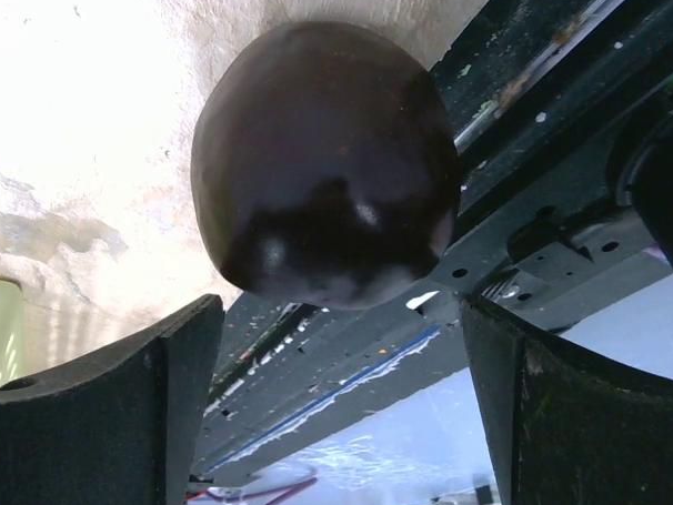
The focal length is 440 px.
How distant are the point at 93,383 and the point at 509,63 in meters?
0.132

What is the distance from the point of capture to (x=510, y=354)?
4.18 inches

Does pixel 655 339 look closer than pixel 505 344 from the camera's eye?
No

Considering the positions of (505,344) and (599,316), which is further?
(599,316)

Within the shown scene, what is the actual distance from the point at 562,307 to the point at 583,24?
0.132 meters

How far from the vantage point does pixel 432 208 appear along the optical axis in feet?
0.291

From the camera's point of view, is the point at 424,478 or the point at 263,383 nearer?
the point at 263,383

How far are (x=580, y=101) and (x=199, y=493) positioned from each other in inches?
22.54

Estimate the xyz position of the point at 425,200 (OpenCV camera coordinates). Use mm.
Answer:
(18, -10, 87)

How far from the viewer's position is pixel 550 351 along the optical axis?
0.302 feet

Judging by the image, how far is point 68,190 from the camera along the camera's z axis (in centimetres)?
13.7

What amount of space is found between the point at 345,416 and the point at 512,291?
0.182 meters

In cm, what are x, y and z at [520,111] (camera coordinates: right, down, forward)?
(5.5, -4.2, 12.8)

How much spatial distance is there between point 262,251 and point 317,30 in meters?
0.046

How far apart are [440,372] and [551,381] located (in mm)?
187

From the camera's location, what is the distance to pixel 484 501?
2.173 ft

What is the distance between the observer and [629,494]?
65mm

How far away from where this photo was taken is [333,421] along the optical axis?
328 millimetres

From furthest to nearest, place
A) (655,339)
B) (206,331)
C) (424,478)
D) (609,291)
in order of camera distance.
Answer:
1. (424,478)
2. (655,339)
3. (609,291)
4. (206,331)

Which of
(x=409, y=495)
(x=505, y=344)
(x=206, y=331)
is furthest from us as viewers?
(x=409, y=495)

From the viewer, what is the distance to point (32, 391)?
7.0cm

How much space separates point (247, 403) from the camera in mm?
297

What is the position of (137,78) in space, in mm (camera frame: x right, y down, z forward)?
(-50, -44, 110)
